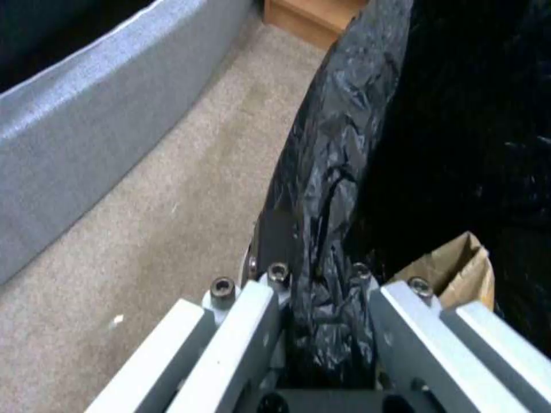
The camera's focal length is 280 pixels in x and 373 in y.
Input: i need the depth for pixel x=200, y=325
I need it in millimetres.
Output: 79mm
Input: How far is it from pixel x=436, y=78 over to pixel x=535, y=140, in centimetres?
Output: 7.4cm
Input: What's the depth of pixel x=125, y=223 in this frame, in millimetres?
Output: 485mm
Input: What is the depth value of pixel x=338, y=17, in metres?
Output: 0.739m
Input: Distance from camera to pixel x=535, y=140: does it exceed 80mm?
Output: Yep
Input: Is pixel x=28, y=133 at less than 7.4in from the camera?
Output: Nope
